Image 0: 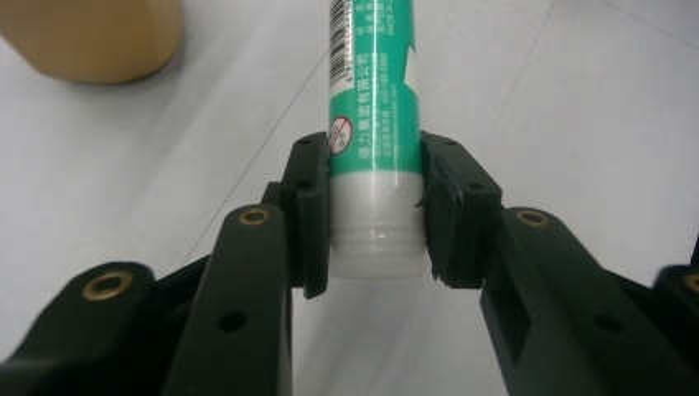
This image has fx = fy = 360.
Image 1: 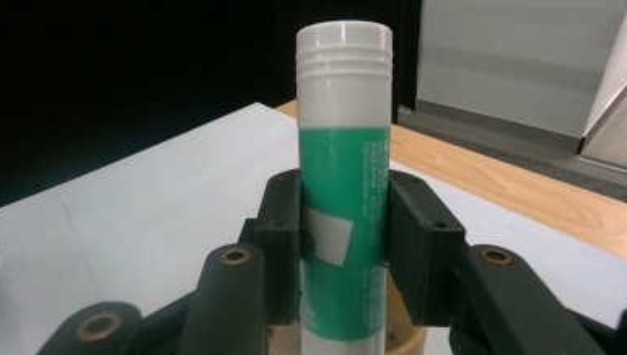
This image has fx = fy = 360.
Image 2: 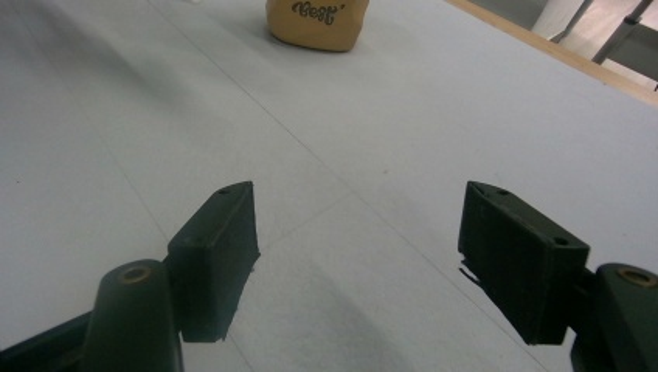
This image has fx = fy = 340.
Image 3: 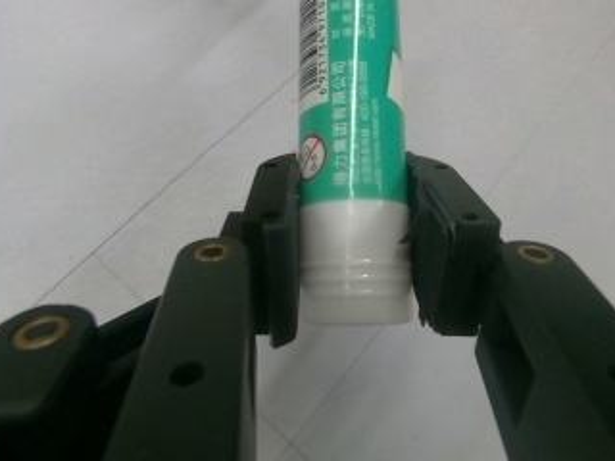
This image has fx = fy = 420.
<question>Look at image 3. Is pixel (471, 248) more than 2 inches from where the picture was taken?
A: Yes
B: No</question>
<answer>A: Yes</answer>
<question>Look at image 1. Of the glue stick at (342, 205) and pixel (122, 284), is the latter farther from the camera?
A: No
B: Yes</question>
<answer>B: Yes</answer>
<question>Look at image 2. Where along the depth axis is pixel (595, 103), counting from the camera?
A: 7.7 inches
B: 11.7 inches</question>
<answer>B: 11.7 inches</answer>
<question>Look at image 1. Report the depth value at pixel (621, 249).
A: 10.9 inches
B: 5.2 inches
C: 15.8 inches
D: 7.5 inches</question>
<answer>A: 10.9 inches</answer>
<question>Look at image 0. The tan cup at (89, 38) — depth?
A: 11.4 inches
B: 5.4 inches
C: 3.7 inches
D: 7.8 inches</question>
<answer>B: 5.4 inches</answer>
